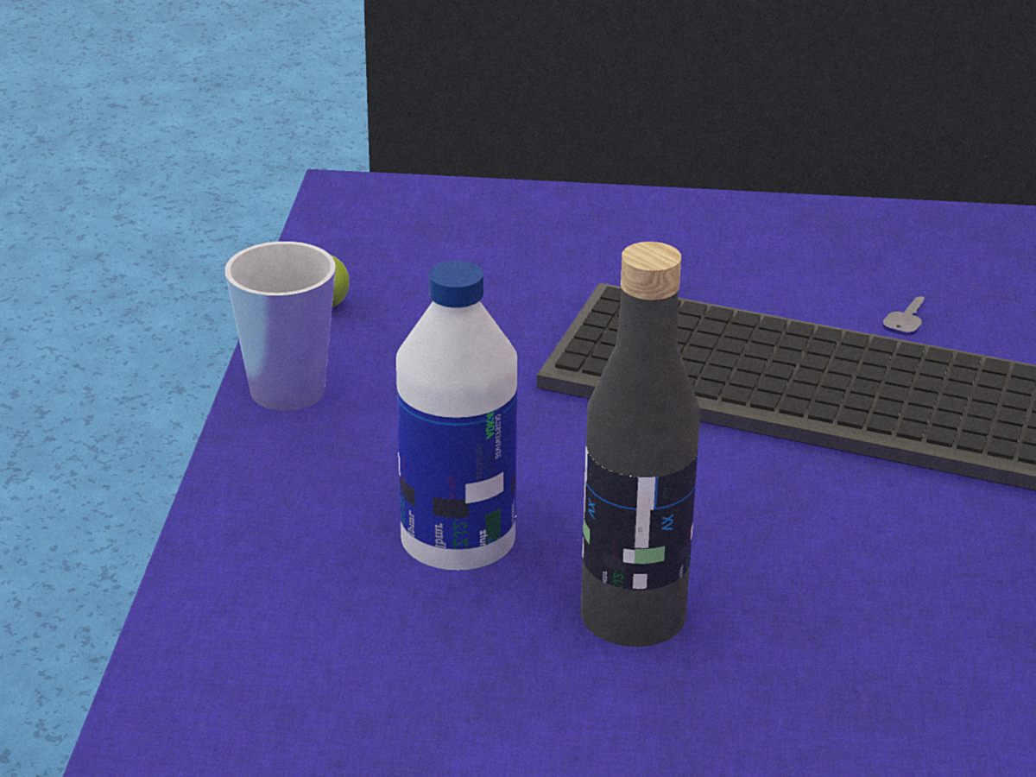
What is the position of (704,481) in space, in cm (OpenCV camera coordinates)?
(11.6, 5.8, 126.8)

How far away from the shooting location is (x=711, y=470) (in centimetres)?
127.8

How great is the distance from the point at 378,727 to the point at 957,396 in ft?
1.54

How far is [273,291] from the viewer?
1.34 meters

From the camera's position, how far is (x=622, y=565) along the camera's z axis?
110.4 cm

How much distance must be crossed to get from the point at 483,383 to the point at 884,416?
30.8 centimetres

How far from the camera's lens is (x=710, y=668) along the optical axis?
1.12 metres

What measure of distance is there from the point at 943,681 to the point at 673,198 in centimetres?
57.8

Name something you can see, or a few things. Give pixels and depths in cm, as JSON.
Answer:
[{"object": "bottle", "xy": [641, 464], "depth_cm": 106.7}, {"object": "keyboard", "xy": [830, 388], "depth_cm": 133.1}]

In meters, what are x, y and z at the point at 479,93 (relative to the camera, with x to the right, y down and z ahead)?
(-0.037, -0.284, 1.967)

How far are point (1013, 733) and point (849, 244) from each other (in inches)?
21.14

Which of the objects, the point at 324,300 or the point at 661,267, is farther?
the point at 324,300

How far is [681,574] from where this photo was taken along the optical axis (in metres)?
1.12

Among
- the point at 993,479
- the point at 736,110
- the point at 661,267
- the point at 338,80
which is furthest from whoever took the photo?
the point at 338,80

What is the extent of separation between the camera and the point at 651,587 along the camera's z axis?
3.647 feet

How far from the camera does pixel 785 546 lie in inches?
47.75

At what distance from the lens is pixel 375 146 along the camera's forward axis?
200.8 centimetres
